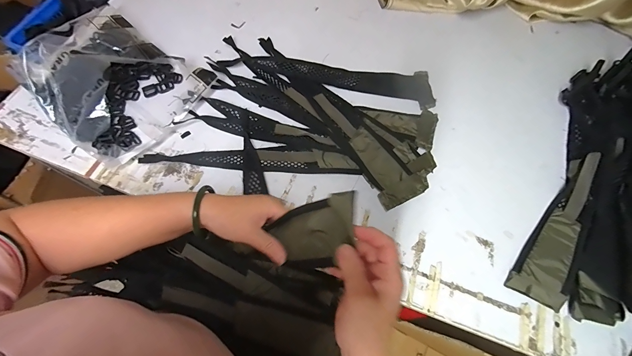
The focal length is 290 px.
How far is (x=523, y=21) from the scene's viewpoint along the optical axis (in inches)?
27.90

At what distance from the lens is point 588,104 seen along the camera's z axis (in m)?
0.582

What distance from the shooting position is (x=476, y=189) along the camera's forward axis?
532 mm

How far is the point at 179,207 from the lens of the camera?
0.332m

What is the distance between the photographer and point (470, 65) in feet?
2.182

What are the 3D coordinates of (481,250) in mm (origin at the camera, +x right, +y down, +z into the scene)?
(283, 124, 489)

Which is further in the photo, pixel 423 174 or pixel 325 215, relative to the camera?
pixel 423 174

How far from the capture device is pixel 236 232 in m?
0.338

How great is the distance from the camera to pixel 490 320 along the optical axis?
0.442 m

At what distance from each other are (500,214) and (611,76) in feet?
1.251

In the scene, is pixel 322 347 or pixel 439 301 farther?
pixel 439 301

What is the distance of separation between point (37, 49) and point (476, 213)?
2.809ft

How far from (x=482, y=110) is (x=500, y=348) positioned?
0.814 m

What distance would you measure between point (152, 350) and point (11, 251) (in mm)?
163

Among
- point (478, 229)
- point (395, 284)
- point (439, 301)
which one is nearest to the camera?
point (395, 284)

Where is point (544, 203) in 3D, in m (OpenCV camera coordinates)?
(0.415, 0.047, 0.519)

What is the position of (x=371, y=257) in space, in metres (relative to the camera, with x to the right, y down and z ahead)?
(0.061, 0.088, 0.316)

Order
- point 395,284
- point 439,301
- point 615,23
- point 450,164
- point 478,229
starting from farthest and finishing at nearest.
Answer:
point 615,23 → point 450,164 → point 478,229 → point 439,301 → point 395,284

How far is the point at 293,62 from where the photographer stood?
620 mm

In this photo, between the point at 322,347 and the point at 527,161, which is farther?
the point at 527,161

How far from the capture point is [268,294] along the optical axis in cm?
43.0

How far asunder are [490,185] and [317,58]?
453mm

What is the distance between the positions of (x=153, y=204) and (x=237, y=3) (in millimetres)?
617
